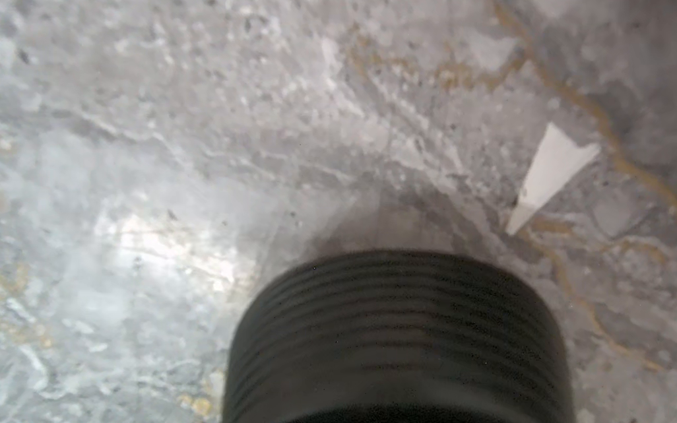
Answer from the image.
Estimate how far from the lens the point at 363,2 is. In centimeters, please.
Answer: ~7.3 cm.
what depth is the point at 462,36 at
In centimeters, please.
Answer: ~7.1 cm.
In this picture, how far from the camera is the point at 452,19? In centimeters, please.
Answer: ~7.1 cm.
Checking: how far is the point at 370,225 from my camera right now? In centimeters, please.
Answer: ~7.9 cm.
